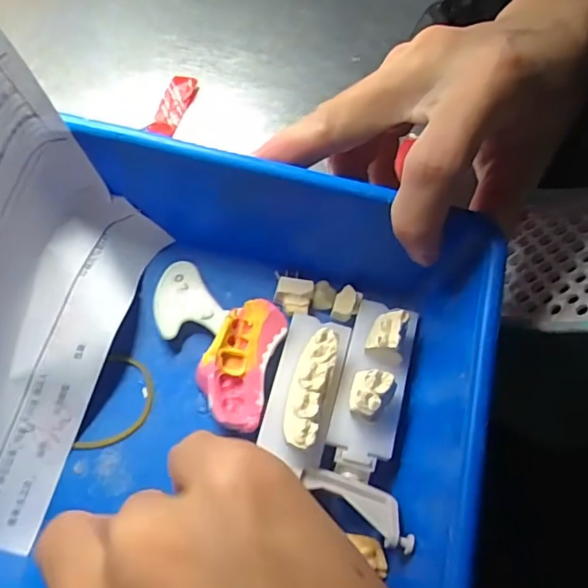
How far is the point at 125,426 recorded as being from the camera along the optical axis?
21.3cm

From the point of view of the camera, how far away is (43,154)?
19.4 cm

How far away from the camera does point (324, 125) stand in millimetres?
188

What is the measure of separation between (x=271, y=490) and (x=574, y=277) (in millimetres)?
156

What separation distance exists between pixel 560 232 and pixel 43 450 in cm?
22.6

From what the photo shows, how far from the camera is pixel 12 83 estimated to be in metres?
0.172

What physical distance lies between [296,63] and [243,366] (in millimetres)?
177

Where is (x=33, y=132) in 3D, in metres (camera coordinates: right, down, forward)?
(-0.089, -0.055, 0.187)

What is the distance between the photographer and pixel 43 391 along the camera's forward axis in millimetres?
206

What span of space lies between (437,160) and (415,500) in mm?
115

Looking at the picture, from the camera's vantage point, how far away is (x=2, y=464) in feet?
0.658

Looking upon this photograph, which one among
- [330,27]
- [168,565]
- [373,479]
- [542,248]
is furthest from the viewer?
[330,27]

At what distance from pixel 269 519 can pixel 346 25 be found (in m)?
0.283

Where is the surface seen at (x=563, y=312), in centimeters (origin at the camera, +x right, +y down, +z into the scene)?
(10.1, 0.7, 20.6)

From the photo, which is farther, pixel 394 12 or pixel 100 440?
pixel 394 12

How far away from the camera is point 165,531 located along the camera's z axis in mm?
110

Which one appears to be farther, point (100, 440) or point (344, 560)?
point (100, 440)

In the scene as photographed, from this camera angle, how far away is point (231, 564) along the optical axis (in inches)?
4.15

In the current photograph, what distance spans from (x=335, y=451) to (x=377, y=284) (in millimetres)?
73

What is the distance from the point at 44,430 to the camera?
206 millimetres

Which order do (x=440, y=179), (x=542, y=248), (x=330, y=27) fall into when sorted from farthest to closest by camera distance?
(x=330, y=27) → (x=542, y=248) → (x=440, y=179)

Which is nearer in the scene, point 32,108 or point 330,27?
point 32,108

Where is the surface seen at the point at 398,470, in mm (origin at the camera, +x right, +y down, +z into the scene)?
(39, 66, 204)
